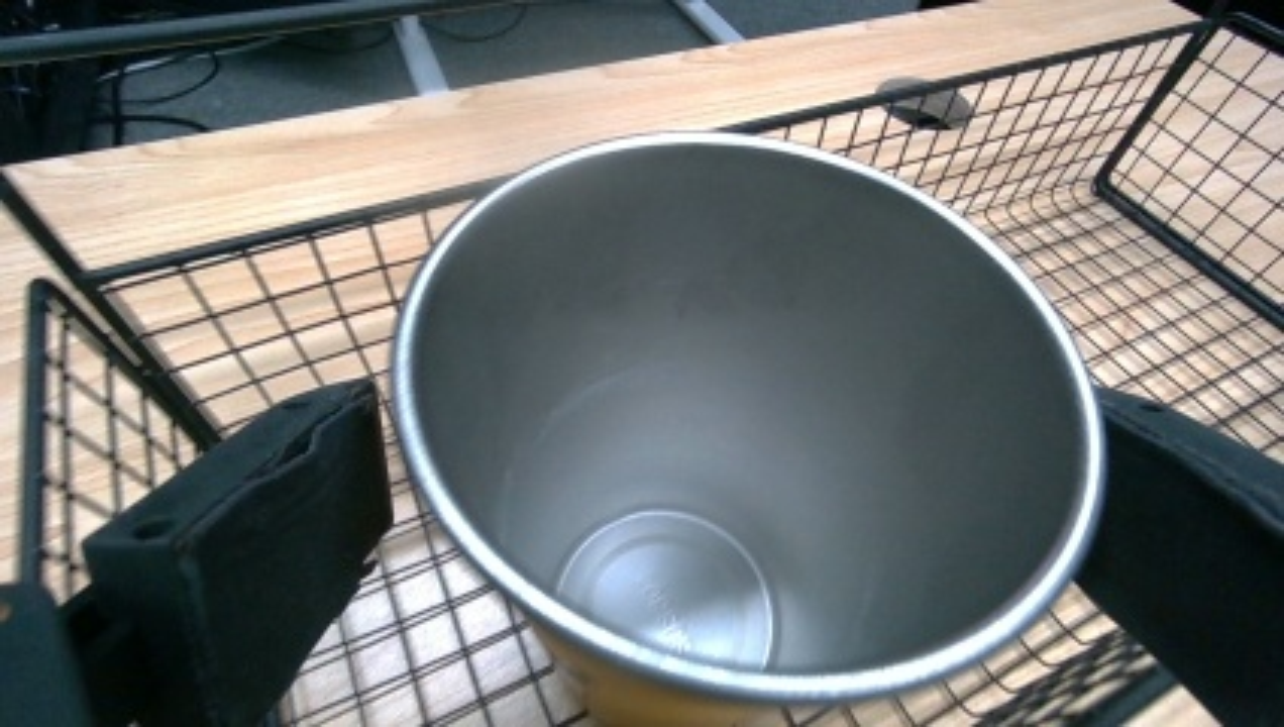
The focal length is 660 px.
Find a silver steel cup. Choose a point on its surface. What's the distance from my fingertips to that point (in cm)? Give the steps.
Where the fingertips would meet: pixel (698, 407), depth ≈ 11.4 cm
Silver steel cup: pixel (752, 431), depth ≈ 13.7 cm
Forward = object depth - fingertip depth = 13.7 - 11.4 = 2.3 cm
Right of the fingertips ≈ 1.3 cm
Down from the fingertips ≈ 0.7 cm
Distance = √(forward² + right² + down²) = √(2.3² + 1.3² + 0.7²) = 2.7 cm
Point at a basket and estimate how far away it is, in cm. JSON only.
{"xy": [1097, 149], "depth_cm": 31.8}
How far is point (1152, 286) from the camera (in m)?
0.26
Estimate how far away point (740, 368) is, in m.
0.13
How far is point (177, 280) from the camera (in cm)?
23.1
